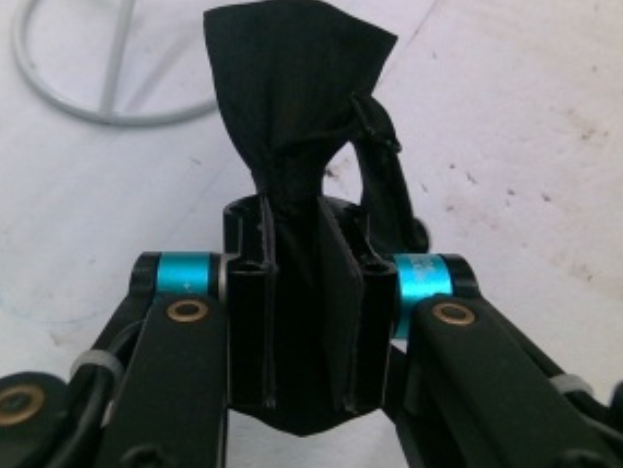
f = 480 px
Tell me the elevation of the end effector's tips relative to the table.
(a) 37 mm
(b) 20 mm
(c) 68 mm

c

